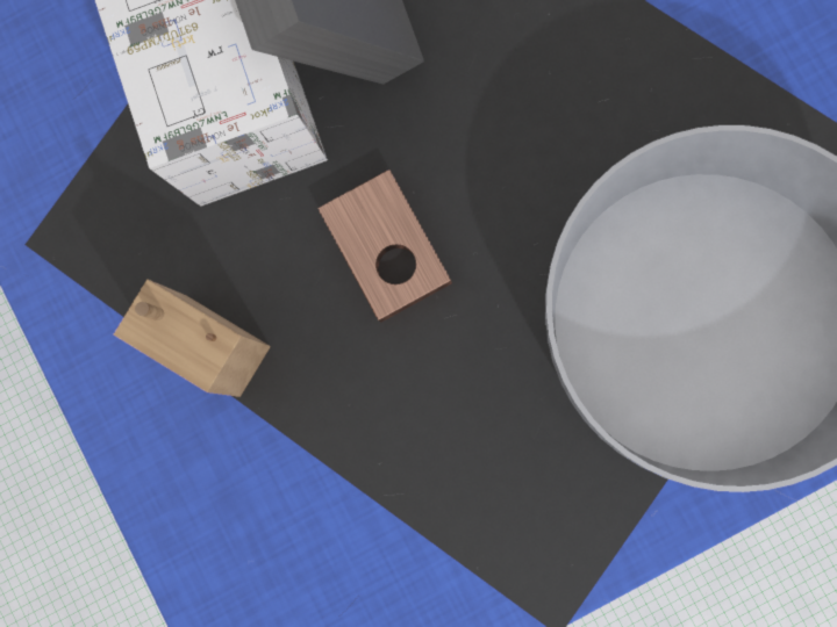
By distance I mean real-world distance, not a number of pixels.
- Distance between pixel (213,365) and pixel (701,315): 28.9 cm
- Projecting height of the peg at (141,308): 2.7 cm
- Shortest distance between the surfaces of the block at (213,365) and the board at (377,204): 6.7 cm
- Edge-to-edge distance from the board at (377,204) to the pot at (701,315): 6.0 cm
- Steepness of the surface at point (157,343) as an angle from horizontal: 0°
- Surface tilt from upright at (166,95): 90°
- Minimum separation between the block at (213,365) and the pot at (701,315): 16.8 cm
